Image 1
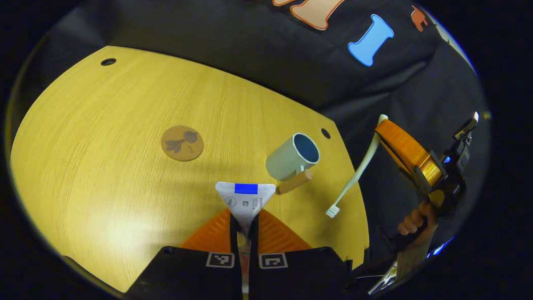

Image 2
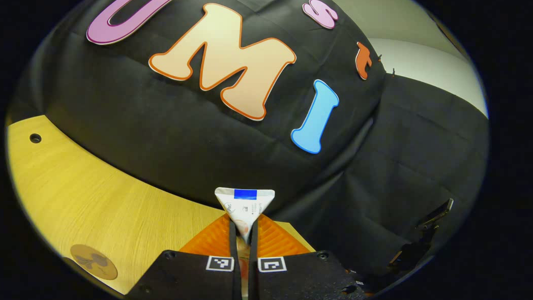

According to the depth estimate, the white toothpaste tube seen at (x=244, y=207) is 4.8 inches from the camera.
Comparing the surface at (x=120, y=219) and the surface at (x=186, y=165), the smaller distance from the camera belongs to the surface at (x=120, y=219).
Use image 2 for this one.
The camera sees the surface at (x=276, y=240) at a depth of 3.7 inches.
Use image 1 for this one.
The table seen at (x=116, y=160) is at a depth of 6.8 inches.
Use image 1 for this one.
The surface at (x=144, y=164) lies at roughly 8.0 inches from the camera.
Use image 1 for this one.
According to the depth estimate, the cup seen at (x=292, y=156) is 10.9 inches from the camera.
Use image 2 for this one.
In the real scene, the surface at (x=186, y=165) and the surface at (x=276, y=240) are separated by 15.6 inches, point to point.
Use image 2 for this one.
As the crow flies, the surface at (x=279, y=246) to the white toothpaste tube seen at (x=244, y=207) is 1.9 inches.
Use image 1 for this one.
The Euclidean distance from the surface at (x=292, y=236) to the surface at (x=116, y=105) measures 14.8 inches.
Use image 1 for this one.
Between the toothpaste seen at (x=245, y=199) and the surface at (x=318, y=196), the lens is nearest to the toothpaste seen at (x=245, y=199).
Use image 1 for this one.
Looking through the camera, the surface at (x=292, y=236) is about 3.8 inches away.
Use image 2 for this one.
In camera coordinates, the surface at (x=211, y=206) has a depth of 19.5 inches.
